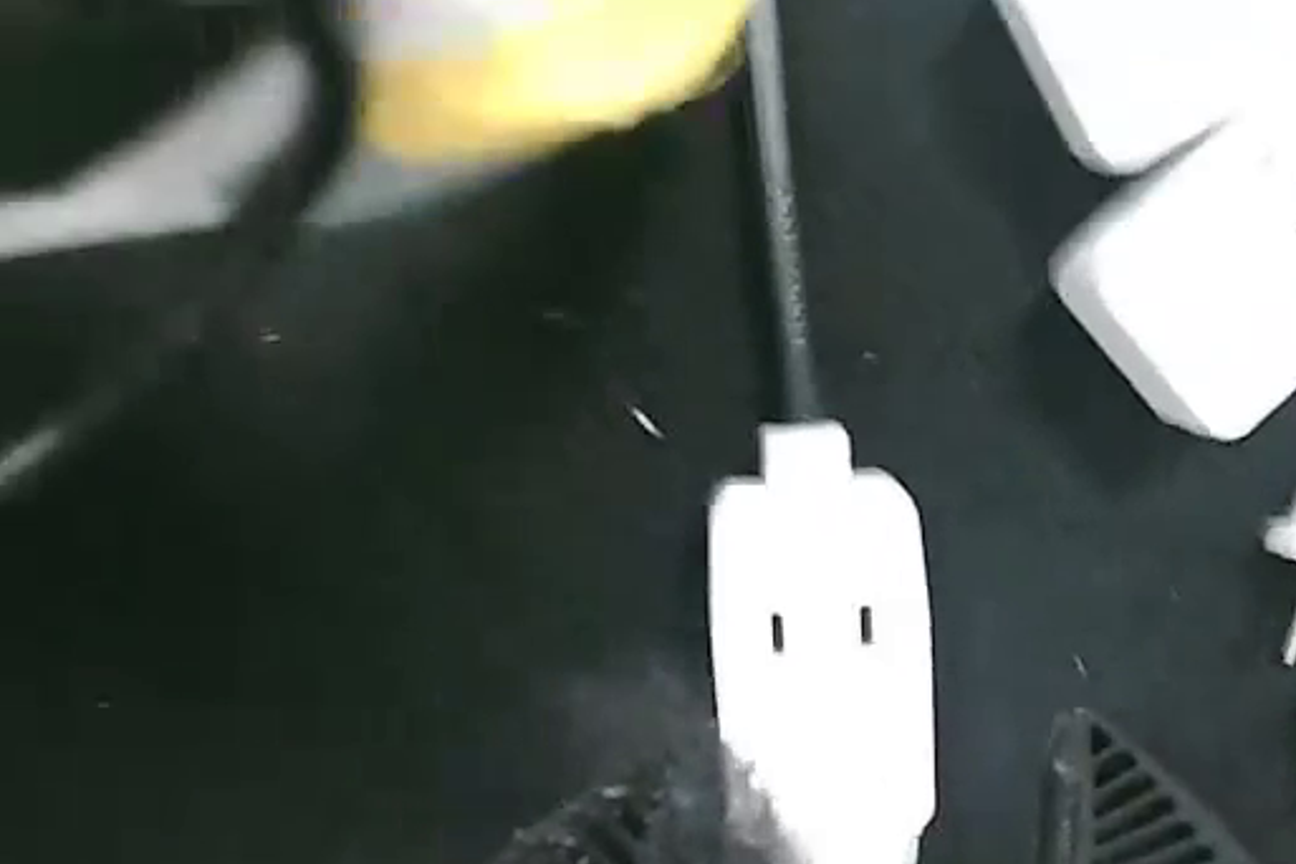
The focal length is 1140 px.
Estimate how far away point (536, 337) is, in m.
0.155
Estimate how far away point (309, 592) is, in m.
0.161
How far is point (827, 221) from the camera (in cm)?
15.5
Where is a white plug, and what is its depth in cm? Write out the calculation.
Location: (819, 584)
Edge pixels: (718, 713), (933, 706)
Span in pixels = √((933 - 718)² + (713 - 706)²) = 215 px
Actual span ≈ 2.8 cm
Depth = focal length × actual span / span in pixels = 1140 × 2.8 / 215 = 14.8 cm
